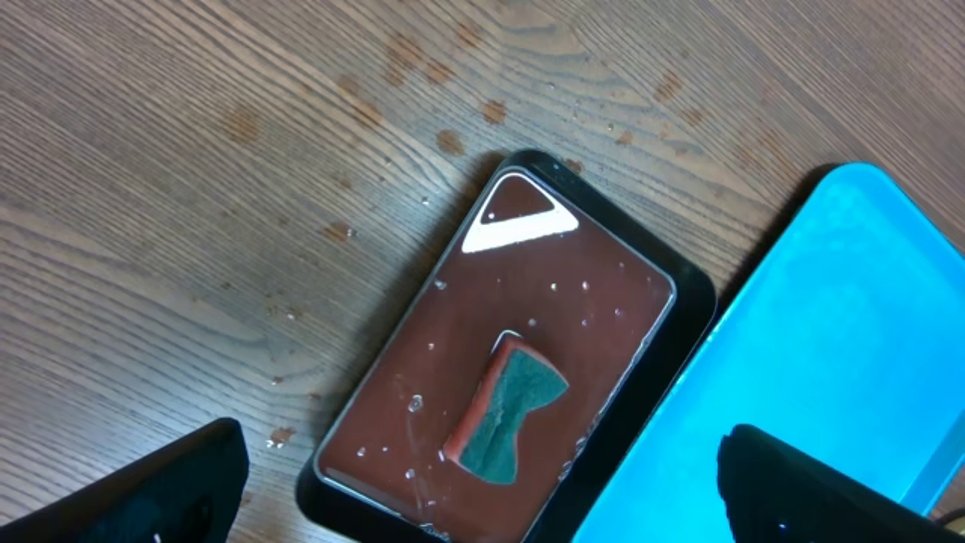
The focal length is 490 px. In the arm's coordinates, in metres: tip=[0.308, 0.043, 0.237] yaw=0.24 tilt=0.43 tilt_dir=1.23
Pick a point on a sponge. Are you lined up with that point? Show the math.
Sponge: pixel (523, 383)
Where the gripper would land: (395, 286)
Error right in the image ≈ 0.088 m
Error up in the image ≈ -0.070 m
Image right, in the arm's axes = (cos(yaw), sin(yaw)) = (cos(0.24), sin(0.24)) = (0.971, 0.238)
Image up, in the arm's axes = (-sin(yaw), cos(yaw)) = (-0.238, 0.971)
Move = error right · image right + error up · image up = 0.088 · (0.971, 0.238) + (-0.070) · (-0.238, 0.971) = (0.102, -0.047) m
Goal = tip + move = (0.308, 0.043) + (0.102, -0.047) = (0.410, -0.004) m
Length of the move = √(0.102² + (-0.047)²) = 0.112 m
Lined up (within 0.02 m)? 0.112 ≥ 0.02, so no
